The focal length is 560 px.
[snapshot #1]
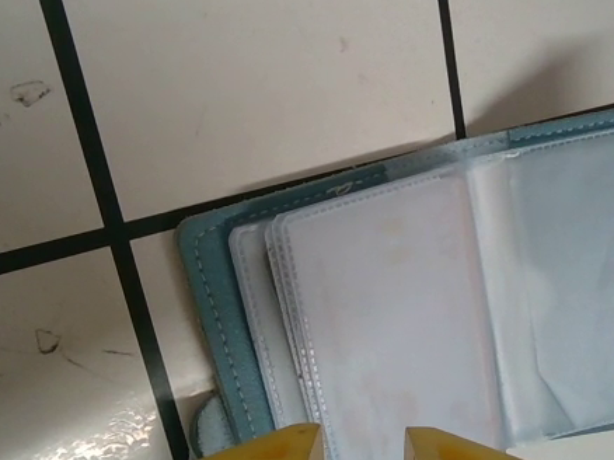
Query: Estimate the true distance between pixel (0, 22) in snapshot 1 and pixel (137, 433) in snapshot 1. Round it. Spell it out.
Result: nine centimetres
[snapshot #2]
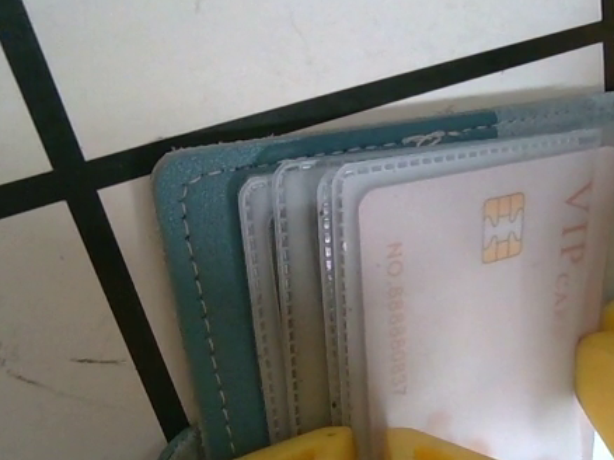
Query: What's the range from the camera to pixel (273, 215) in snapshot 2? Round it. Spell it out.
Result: eight centimetres
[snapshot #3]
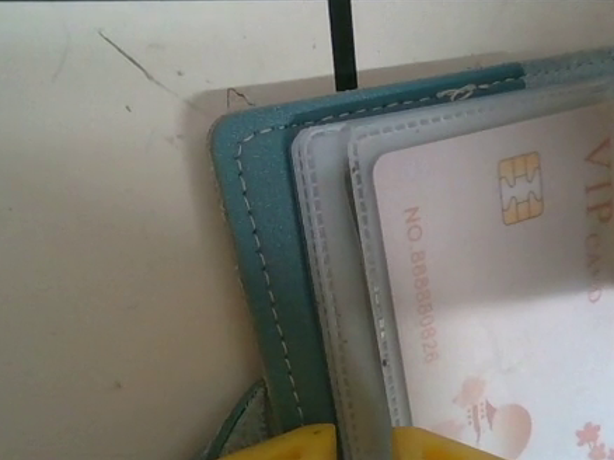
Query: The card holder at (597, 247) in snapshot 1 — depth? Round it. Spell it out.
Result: sixteen centimetres
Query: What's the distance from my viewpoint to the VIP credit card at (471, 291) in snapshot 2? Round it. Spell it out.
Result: nine centimetres
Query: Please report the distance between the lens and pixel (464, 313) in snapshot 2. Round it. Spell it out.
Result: nine centimetres
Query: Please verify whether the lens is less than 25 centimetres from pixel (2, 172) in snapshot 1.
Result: yes
